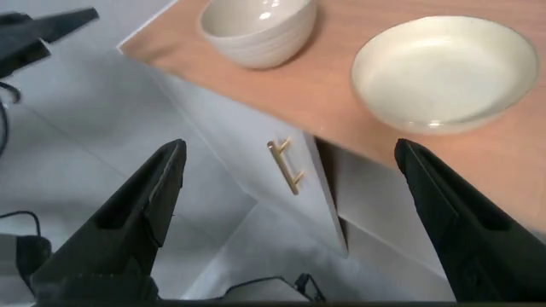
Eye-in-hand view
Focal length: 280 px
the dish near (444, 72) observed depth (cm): 27
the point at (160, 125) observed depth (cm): 69
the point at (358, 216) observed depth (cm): 58
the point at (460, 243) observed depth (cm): 8
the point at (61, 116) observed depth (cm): 53
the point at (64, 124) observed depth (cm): 54
